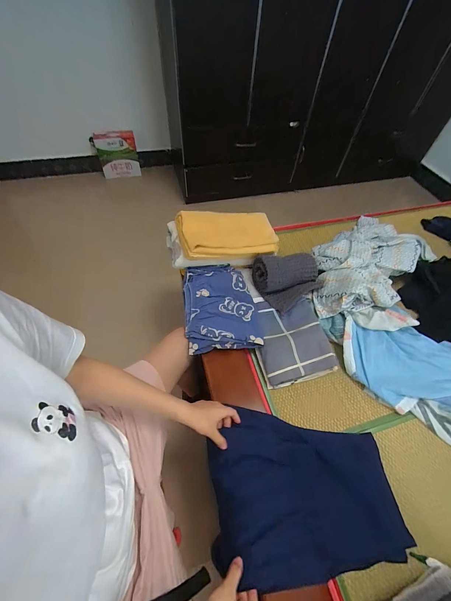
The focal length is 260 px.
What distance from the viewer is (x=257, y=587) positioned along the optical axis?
1.436 ft

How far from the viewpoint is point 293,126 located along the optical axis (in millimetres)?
1405

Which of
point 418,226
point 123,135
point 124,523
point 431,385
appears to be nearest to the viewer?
point 124,523

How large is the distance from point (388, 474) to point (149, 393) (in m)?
0.57

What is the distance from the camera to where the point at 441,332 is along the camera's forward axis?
799 mm

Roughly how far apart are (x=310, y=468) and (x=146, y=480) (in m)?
0.34

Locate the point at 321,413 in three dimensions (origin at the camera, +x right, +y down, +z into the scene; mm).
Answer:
(247, 289, 660)

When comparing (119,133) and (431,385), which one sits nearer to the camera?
(431,385)

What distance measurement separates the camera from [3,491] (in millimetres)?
189

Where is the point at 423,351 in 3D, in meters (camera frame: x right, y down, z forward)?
(0.556, 0.143, 0.722)

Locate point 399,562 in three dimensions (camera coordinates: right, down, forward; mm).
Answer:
(337, 507, 497)

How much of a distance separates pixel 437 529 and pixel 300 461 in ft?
1.03

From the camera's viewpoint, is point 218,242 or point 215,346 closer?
point 215,346

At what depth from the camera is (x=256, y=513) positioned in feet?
1.62

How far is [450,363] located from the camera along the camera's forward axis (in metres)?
0.71

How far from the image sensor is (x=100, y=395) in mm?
403

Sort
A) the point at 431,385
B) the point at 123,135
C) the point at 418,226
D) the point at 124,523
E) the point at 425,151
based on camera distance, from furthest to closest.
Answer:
the point at 425,151 → the point at 123,135 → the point at 418,226 → the point at 431,385 → the point at 124,523

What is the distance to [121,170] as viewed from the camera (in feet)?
5.95

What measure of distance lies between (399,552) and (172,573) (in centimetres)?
43.1

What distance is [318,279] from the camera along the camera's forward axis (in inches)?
31.44

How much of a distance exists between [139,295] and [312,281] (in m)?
1.71

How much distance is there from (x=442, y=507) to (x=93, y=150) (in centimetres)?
231.2

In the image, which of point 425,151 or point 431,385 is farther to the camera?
point 425,151
